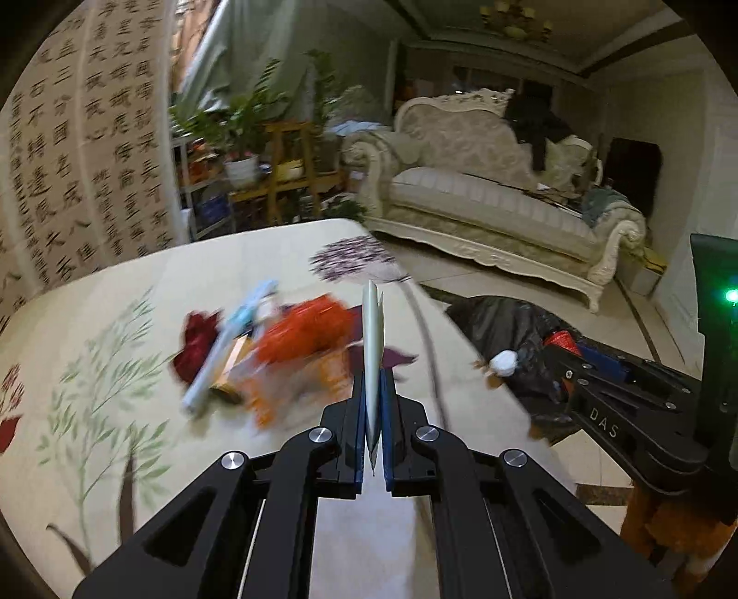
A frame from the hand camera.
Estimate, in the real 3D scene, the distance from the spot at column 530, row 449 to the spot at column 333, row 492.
0.171 m
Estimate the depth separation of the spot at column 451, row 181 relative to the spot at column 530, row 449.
1.256 m
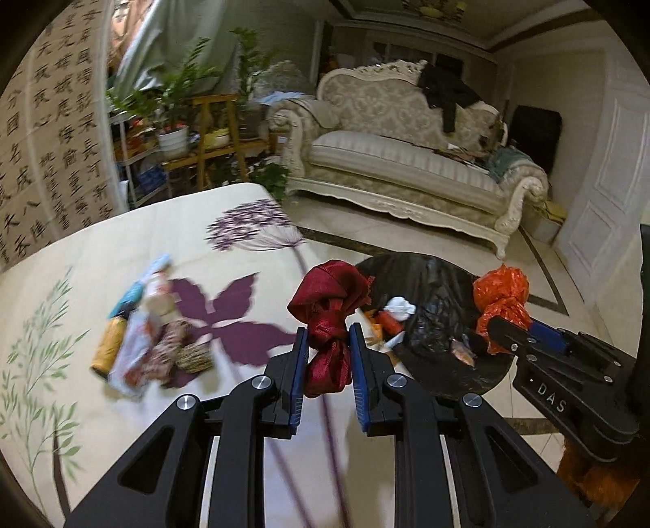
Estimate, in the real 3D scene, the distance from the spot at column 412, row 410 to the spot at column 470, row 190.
1.538 m
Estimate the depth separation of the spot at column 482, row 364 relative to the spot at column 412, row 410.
0.238 m
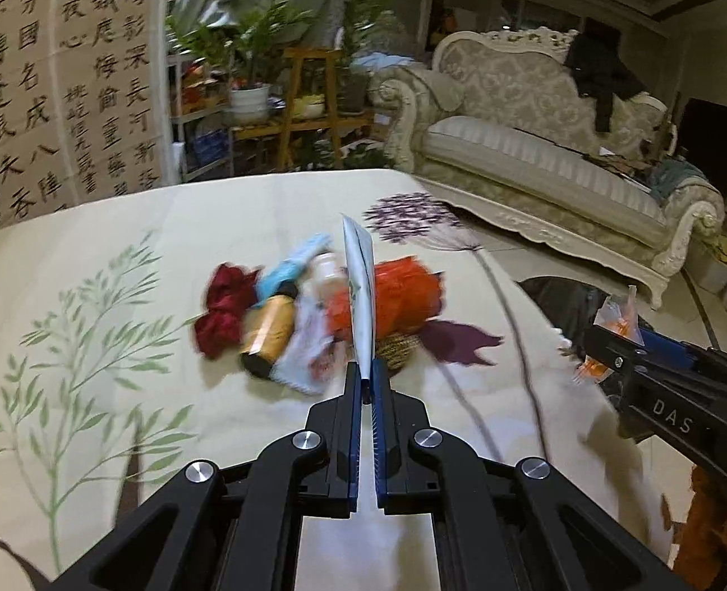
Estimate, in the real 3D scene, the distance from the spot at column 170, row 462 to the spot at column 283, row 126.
1.178 m
